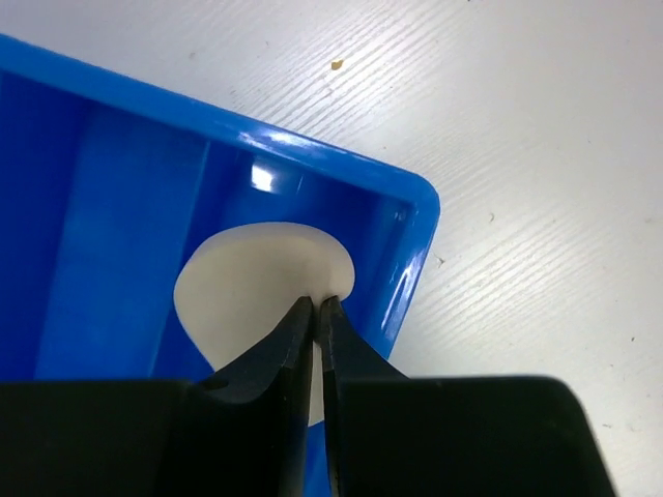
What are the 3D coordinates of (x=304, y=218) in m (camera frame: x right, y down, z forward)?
(-0.016, -0.017, 0.220)

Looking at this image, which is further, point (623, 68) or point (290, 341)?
point (623, 68)

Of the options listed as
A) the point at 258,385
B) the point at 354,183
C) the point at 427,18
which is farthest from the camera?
the point at 427,18

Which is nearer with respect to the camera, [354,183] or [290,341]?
[290,341]

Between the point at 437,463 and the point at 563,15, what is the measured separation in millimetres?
251

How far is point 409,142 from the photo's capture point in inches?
8.67

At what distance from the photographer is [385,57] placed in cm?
21.1

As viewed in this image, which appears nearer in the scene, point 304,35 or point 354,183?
point 354,183

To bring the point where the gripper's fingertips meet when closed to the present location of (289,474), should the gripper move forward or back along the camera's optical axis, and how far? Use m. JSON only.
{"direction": "back", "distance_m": 0.083}

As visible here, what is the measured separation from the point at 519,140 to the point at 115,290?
0.239 m

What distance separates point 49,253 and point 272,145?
0.156m

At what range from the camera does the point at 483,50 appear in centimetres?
21.1

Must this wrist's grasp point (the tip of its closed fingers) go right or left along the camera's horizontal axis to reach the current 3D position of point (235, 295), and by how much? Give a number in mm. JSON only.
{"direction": "left", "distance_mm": 34}

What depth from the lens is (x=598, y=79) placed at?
215 mm

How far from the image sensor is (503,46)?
21.1 cm

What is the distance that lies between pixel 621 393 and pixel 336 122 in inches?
9.55

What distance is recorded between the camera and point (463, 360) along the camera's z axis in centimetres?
24.8

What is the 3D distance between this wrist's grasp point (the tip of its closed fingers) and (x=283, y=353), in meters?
0.058

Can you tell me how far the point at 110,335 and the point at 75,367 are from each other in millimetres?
30

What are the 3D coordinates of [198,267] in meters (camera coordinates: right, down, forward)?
(-0.054, 0.006, 0.164)

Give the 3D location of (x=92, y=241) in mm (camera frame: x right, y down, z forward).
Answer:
(-132, -5, 223)

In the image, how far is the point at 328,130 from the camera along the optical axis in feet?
0.715

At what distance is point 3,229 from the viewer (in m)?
0.178

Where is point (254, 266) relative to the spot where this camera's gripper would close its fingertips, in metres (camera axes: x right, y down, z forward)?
(-0.025, -0.013, 0.009)

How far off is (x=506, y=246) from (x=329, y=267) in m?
0.129

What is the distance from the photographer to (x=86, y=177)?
8.44 inches

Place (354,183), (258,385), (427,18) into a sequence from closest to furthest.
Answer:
(258,385), (354,183), (427,18)
